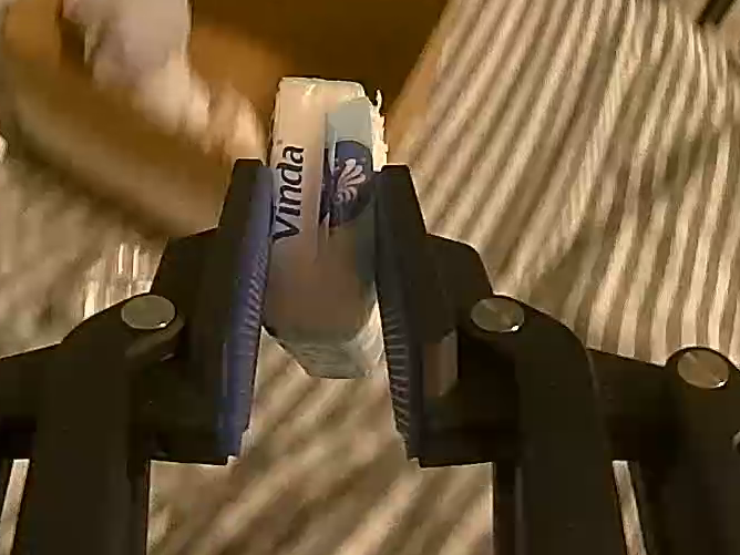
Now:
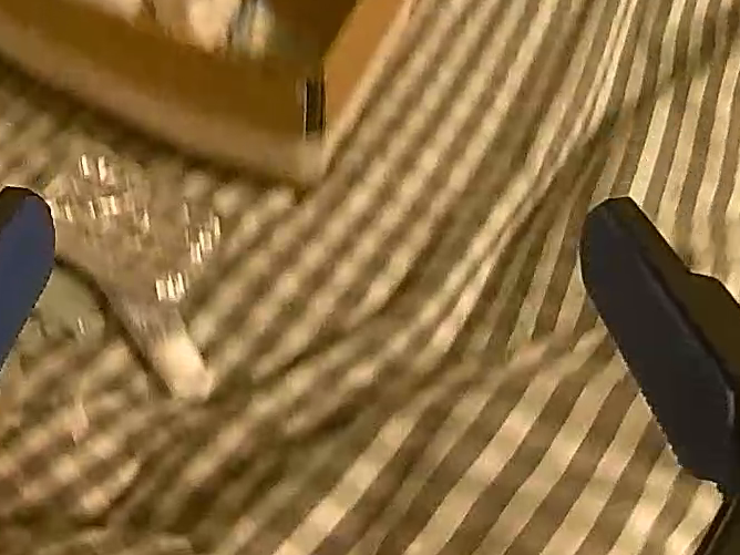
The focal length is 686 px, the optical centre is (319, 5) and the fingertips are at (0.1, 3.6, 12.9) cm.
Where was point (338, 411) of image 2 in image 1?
[348, 478]
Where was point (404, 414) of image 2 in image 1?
[409, 478]
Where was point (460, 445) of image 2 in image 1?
[455, 501]
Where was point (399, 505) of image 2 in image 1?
[409, 549]
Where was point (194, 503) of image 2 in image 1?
[227, 550]
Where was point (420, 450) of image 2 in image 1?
[423, 505]
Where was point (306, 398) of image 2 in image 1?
[320, 466]
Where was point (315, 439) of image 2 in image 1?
[331, 498]
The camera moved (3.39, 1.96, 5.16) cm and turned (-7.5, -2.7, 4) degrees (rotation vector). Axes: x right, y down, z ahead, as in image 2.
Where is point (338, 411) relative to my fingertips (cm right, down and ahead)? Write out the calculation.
Match in image 1: (348, 478)
Lens distortion: too large to triangulate
Estimated depth ≈ 24.7 cm
Right of the camera ≈ 0.8 cm
Down from the camera ≈ 16.7 cm
From the fingertips = (right, down, depth) − fingertips = (0.8, 16.7, 24.7) − (0.1, 3.6, 12.9) = (0.7, 13.1, 11.8) cm
Would closing now pinch that exact spot? no
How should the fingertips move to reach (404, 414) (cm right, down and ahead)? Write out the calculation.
Match in image 1: (409, 478)
Lens distortion: too large to triangulate
Estimated depth ≈ 21.8 cm
Right of the camera ≈ 3.1 cm
Down from the camera ≈ 15.0 cm
From the fingertips = (right, down, depth) − fingertips = (3.1, 15.0, 21.8) − (0.1, 3.6, 12.9) = (3.0, 11.4, 8.9) cm
Would closing now pinch that exact spot? no
